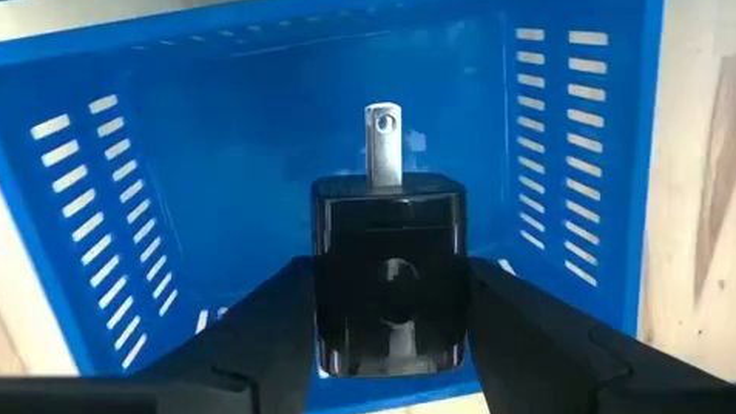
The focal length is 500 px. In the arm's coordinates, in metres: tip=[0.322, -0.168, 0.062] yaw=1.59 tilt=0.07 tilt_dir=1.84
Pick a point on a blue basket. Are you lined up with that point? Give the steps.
Blue basket: pixel (164, 122)
Where the gripper would land: (391, 276)
Offset right in the picture: about -0.065 m
Offset up in the picture: about 0.020 m
Picture right, in the arm's axes = (cos(yaw), sin(yaw)) = (cos(1.59), sin(1.59)) = (-0.019, 1.000)
Picture up, in the arm's axes = (-sin(yaw), cos(yaw)) = (-1.000, -0.019)
Move = offset right * picture right + offset up * picture up = -0.065 * (-0.019, 1.000) + 0.020 * (-1.000, -0.019) = (-0.019, -0.065) m
New position = tip + move = (0.322, -0.168) + (-0.019, -0.065) = (0.303, -0.233) m
Distance to move = sqrt((-0.019)^2 + (-0.065)^2) = 0.068 m
Lined up (within 0.02 m)? 0.068 >= 0.02, so no
